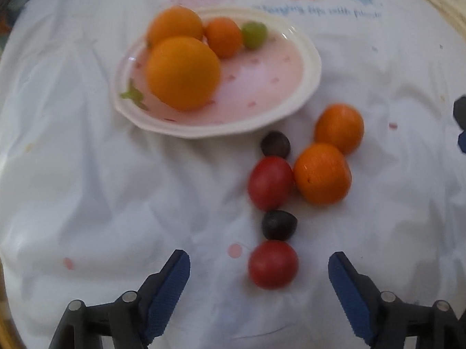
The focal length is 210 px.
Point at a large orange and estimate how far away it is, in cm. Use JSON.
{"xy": [321, 170], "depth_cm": 12.9}
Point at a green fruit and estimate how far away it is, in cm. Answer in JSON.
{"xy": [254, 32], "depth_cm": 16.9}
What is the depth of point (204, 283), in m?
0.126
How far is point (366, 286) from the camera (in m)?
0.076
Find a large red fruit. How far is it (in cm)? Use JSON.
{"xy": [272, 178], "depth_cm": 13.7}
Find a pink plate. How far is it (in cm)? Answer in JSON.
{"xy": [266, 83], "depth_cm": 17.9}
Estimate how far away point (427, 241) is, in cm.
13.6
